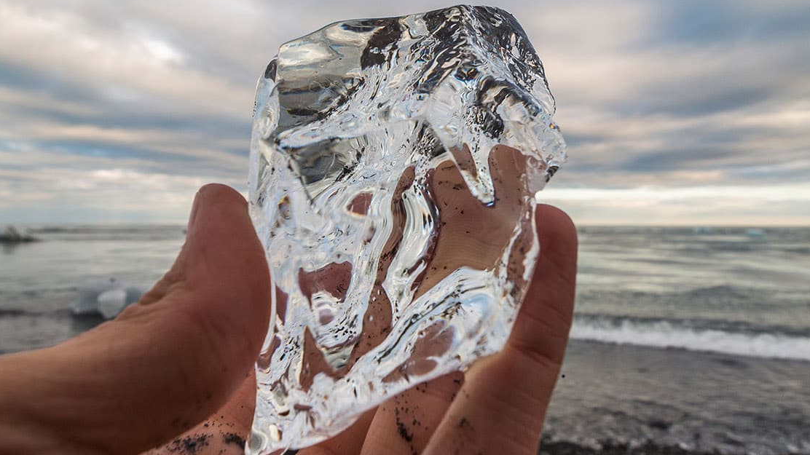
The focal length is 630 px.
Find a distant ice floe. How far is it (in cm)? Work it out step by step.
Pixel: (105, 297)
Endpoints: (71, 305), (145, 290)
Span in the image = sqrt((145 - 71)**2 + (305 - 290)**2) = 76 px
Real span ~ 50.0 cm
Distance = focal length * real span / span in the image = 630 * 50.0 / 76 = 414.5 cm
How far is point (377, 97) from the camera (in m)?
0.794
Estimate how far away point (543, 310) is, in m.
0.685
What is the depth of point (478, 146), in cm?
75.5
